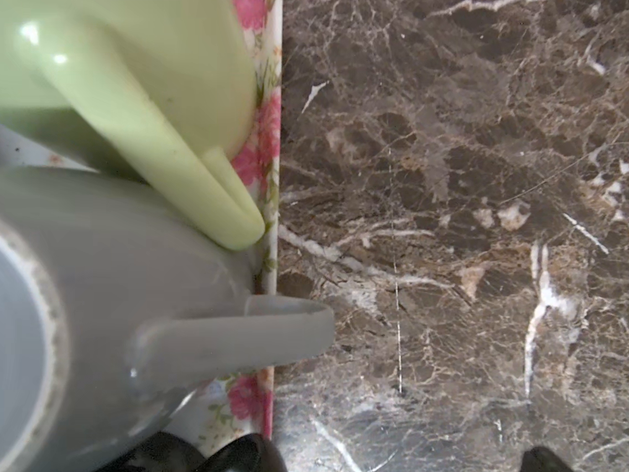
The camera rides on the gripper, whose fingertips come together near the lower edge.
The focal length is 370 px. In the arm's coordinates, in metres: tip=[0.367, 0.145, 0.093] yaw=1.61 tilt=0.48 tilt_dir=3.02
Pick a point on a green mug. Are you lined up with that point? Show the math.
Green mug: pixel (76, 31)
Where the gripper would land: (340, 375)
Error right in the image ≈ -0.055 m
Error up in the image ≈ 0.092 m
Image right, in the arm's axes = (cos(yaw), sin(yaw)) = (cos(1.61), sin(1.61)) = (-0.039, 0.999)
Image up, in the arm's axes = (-sin(yaw), cos(yaw)) = (-0.999, -0.039)
Move = error right × image right + error up × image up = -0.055 × (-0.039, 0.999) + 0.092 × (-0.999, -0.039) = (-0.090, -0.059) m
Goal = tip + move = (0.367, 0.145) + (-0.090, -0.059) = (0.277, 0.086) m
Distance to move = √((-0.090)² + (-0.059)²) = 0.108 m
Lined up (within 0.02 m)? 0.108 ≥ 0.02, so no
